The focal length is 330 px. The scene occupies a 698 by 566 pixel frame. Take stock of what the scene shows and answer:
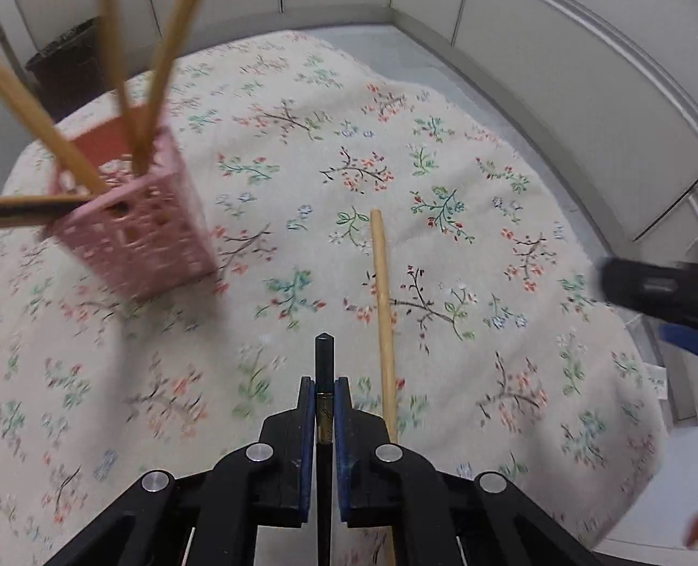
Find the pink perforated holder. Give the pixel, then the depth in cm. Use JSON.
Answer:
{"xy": [148, 224], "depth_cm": 14.1}

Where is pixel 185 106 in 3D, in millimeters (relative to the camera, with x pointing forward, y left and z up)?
(280, 164, 187)

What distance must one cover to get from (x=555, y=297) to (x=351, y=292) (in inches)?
6.12

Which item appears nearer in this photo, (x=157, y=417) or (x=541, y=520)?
(x=541, y=520)

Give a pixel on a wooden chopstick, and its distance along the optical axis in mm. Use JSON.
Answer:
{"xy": [384, 327], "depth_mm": 196}

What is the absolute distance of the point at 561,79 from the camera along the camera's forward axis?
0.516m

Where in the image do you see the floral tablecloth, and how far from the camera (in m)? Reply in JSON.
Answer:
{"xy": [435, 181], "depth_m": 0.251}

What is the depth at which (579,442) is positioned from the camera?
172 millimetres

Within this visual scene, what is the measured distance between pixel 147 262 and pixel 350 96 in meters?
0.243

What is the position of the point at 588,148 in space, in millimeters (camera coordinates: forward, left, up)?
(540, -518, 298)

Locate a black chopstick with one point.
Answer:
(324, 494)

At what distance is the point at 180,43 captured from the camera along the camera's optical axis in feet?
0.339

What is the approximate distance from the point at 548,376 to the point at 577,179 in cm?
65.1

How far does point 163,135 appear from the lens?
0.428 ft

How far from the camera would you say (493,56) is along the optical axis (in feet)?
2.197

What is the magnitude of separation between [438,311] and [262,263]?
118 mm

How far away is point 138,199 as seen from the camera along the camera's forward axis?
0.123 m

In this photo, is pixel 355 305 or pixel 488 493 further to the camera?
pixel 355 305

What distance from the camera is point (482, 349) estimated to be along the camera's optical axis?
19.8 centimetres

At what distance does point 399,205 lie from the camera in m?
0.238

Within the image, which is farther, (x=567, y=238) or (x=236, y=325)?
(x=567, y=238)
